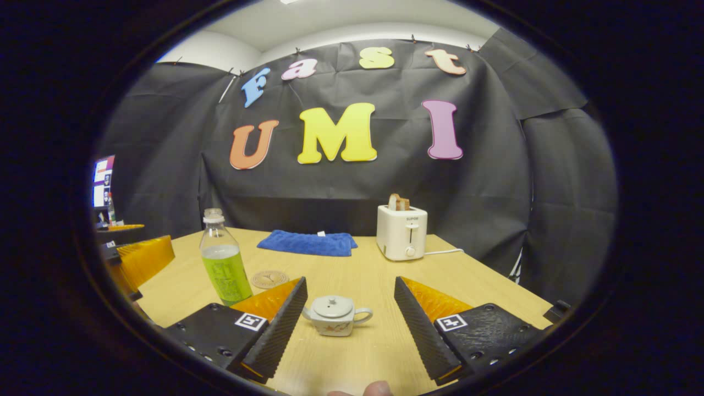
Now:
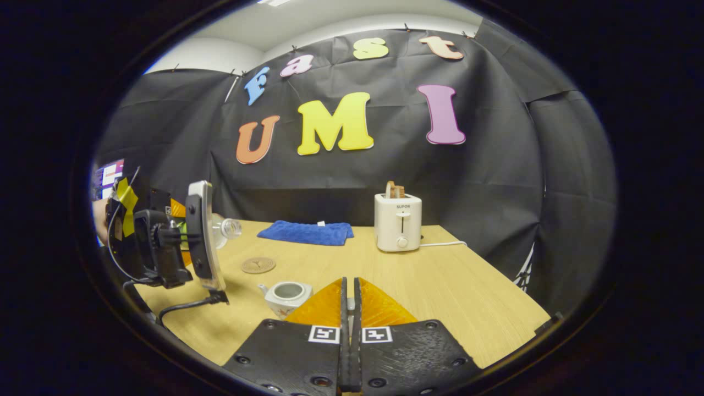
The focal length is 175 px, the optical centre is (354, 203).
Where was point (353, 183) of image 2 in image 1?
[355, 194]
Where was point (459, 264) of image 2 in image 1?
[463, 269]
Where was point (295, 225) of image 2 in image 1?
[296, 236]
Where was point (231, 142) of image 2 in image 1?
[225, 145]
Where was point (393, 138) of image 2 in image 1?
[396, 151]
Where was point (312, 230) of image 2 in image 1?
[315, 240]
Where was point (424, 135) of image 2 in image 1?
[426, 149]
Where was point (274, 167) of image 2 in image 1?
[271, 174]
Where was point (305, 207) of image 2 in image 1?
[302, 216]
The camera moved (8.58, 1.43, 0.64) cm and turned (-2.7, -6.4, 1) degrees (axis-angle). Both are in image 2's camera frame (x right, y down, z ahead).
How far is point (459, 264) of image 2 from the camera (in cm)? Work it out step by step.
Match in image 1: (463, 269)
Lens distortion: too large to triangulate
Depth ≈ 33.8 cm
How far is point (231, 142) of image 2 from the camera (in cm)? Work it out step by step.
Match in image 1: (225, 145)
Lens distortion: too large to triangulate
Depth ≈ 86.4 cm
